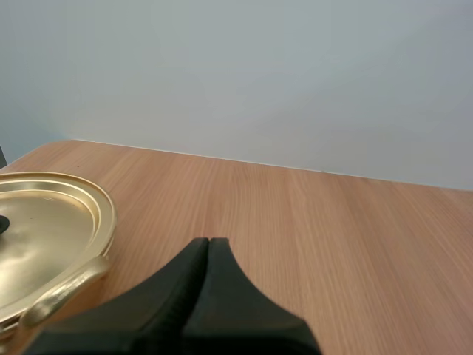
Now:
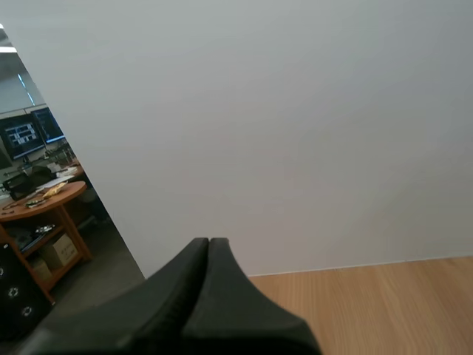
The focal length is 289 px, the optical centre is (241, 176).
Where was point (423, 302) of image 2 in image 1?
[331, 205]
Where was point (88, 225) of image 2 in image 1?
out of view
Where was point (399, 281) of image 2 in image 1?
[311, 185]
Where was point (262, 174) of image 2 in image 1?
out of view
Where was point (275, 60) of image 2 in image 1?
out of view
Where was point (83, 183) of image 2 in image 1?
out of view
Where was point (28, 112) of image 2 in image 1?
out of view
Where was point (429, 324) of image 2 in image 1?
[332, 222]
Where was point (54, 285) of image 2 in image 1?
out of view
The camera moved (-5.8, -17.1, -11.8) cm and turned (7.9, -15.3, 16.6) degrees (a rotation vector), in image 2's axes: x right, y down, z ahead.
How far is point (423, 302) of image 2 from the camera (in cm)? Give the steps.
In image 1: (331, 205)
Lens distortion: small
With the camera's turn undone = (331, 205) rotated by (-7.9, 15.3, -16.6) degrees = (439, 209)
Parallax in y = 209 − 302 = -93 px
Pixels from centre = 209 − 176 = 33 px
Depth = (focal length × move down − pixels from centre × move ahead) ÷ parallax = (289 × (-17.1) − 33 × (-11.8)) ÷ (-93) = (-4941.9 − (-389.4)) ÷ (-93) = -4552.5 ÷ (-93) = 49.0 cm
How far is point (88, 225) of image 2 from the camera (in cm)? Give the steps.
In image 1: out of view, so can't triangulate
Depth ≈ 302.2 cm
